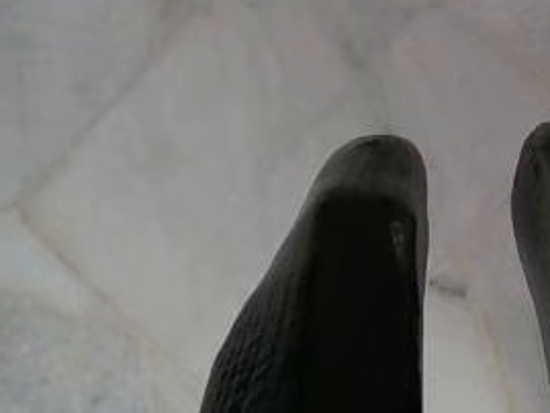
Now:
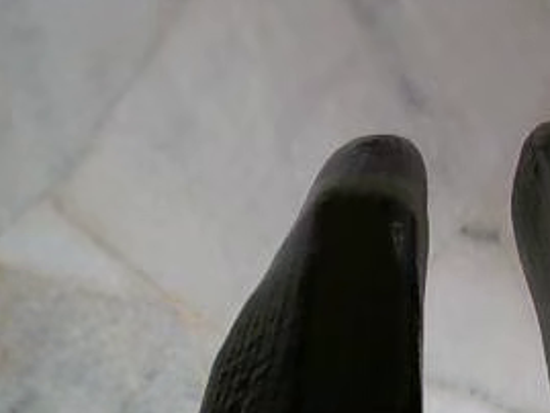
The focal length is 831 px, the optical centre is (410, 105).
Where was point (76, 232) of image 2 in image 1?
[39, 245]
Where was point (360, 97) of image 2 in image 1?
[343, 139]
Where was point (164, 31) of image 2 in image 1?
[155, 54]
